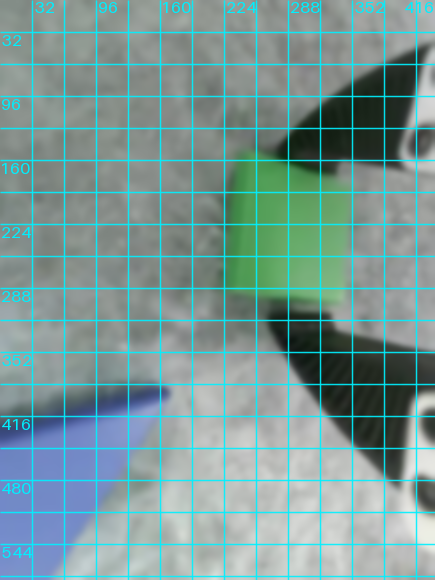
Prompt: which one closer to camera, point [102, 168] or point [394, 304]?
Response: point [102, 168]

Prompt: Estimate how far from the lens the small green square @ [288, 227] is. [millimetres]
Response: 107 millimeters

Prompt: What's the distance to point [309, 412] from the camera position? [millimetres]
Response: 125 millimeters

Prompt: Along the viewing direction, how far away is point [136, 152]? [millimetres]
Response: 96 millimeters

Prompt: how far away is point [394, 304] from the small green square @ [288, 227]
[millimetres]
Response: 56 millimeters

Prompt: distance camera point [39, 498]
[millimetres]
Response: 83 millimeters

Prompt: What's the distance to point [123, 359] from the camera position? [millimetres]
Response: 98 millimeters

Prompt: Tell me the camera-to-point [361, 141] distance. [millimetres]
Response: 88 millimeters

